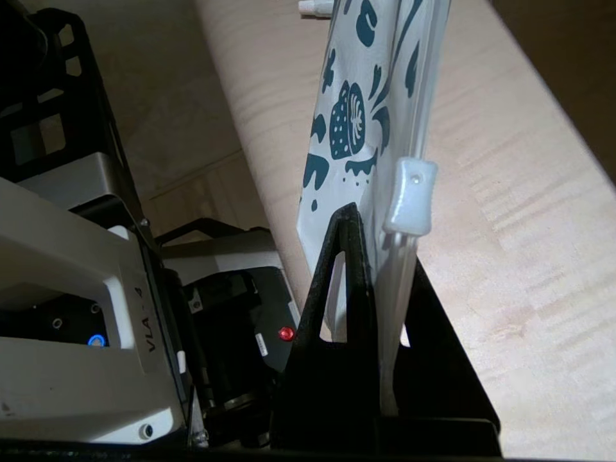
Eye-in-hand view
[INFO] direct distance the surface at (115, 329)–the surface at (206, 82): 106.8 cm.
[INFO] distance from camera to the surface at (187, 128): 123.0 cm.
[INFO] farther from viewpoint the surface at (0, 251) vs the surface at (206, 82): The surface at (206, 82).
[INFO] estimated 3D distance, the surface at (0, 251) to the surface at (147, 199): 100.7 cm.
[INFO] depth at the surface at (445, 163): 26.6 cm.
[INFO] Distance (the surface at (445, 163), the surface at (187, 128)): 109.1 cm.
